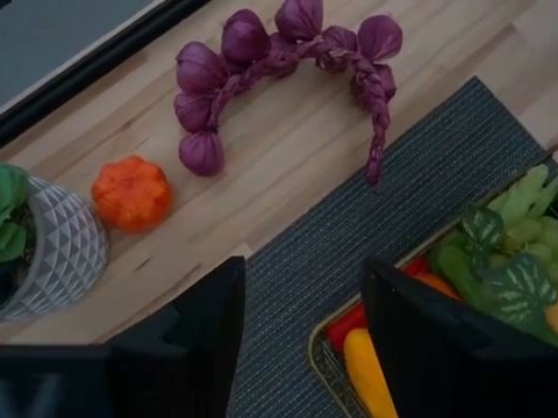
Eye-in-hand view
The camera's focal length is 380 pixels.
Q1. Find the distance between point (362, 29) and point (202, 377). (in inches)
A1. approx. 16 inches

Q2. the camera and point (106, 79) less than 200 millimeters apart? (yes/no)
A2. no

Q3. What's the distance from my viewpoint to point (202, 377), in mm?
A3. approx. 61 millimeters

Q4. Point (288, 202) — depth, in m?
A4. approx. 0.42 meters

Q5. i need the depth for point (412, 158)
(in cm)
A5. approx. 43 centimeters

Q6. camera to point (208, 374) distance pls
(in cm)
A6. approx. 6 centimeters

